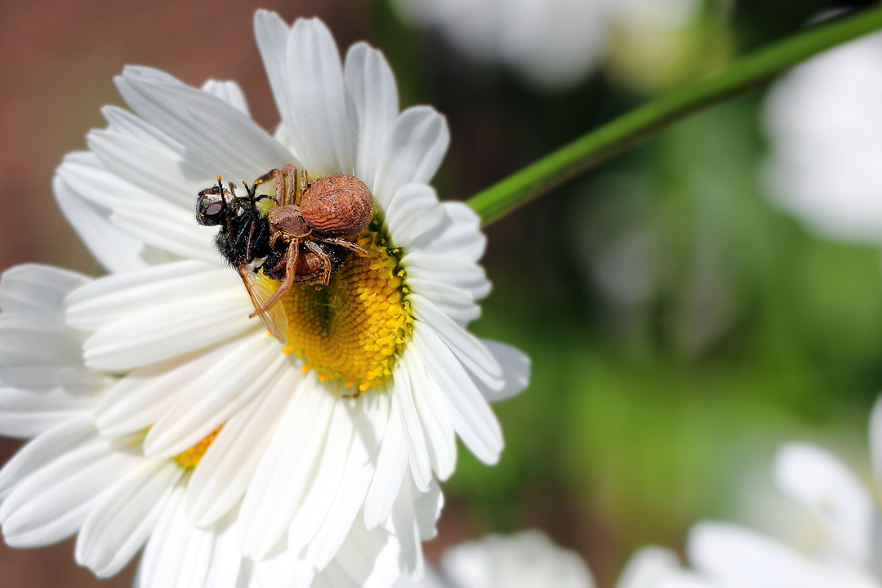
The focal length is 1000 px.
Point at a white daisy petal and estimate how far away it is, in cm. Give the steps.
Location: (284, 469)
Edges: (249, 554), (318, 387)
Span in pixels = sqrt((318 - 249)**2 + (554 - 387)**2) = 181 px
Physical span ~ 1.5 cm
Distance = focal length * physical span / span in pixels = 1000 * 1.5 / 181 = 8.3 cm
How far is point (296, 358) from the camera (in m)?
0.09
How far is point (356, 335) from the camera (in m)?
0.08
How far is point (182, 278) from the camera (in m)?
0.08
